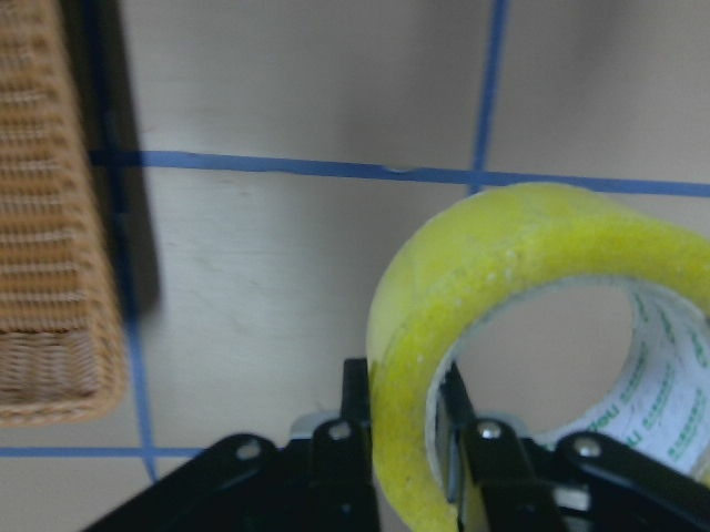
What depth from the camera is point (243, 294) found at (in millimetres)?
370

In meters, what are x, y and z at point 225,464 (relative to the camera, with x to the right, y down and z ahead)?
(-0.027, 0.039, 0.100)

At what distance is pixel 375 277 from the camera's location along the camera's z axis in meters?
0.377

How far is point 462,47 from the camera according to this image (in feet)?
1.057

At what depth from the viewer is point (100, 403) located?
1.055 feet

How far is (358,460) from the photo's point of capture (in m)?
0.101

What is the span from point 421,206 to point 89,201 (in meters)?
0.206

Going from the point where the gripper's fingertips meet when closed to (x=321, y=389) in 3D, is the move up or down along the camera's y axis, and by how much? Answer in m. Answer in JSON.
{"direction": "down", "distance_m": 0.061}

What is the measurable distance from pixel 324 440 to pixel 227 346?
0.964 ft

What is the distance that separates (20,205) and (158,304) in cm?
10.4

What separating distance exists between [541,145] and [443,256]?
0.850 feet

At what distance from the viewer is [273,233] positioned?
355mm

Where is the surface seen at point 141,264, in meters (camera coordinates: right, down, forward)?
(-0.151, 0.000, 0.352)

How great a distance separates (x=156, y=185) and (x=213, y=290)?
8.2 centimetres

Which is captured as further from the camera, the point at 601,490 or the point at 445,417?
the point at 445,417

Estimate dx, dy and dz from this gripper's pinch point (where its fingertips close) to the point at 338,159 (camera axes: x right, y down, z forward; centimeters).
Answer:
(-2.8, -10.8, 18.1)

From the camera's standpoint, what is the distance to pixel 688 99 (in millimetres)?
352

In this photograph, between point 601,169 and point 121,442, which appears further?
point 121,442

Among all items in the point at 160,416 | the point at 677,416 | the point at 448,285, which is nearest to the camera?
the point at 448,285

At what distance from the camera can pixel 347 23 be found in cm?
30.9

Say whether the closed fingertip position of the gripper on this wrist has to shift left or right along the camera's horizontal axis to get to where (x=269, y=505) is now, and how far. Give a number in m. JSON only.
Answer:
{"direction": "left", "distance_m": 0.030}

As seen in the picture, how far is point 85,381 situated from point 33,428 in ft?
0.375

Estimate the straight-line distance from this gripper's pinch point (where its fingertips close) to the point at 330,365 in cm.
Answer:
24.9

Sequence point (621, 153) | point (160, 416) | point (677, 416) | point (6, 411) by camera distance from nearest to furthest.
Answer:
1. point (677, 416)
2. point (6, 411)
3. point (621, 153)
4. point (160, 416)

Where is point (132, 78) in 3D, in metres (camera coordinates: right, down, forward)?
(-0.137, -0.110, 0.307)

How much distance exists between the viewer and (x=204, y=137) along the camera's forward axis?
325 millimetres
